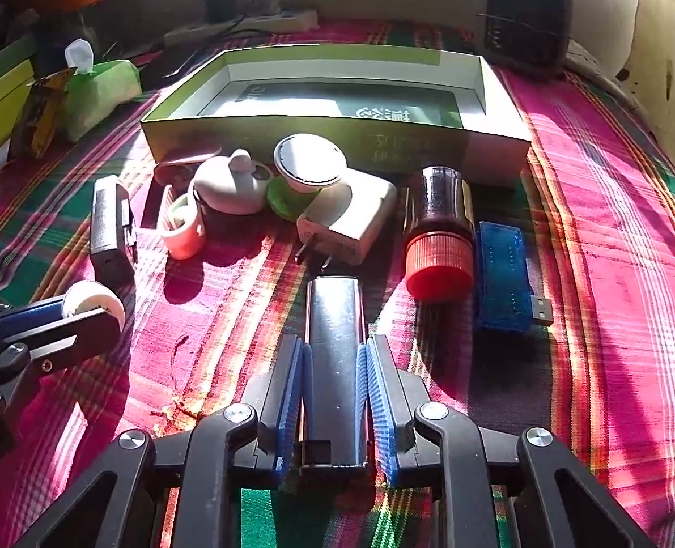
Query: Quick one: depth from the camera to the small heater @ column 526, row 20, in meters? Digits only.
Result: 0.272
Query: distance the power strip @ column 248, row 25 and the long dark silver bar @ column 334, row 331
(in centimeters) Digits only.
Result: 50.3
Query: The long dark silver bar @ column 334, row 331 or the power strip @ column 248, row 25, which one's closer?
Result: long dark silver bar
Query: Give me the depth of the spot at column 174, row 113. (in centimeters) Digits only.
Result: 21.9
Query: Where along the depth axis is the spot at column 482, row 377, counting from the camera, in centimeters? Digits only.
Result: 12.1
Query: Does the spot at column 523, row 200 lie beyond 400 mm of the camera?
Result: nope
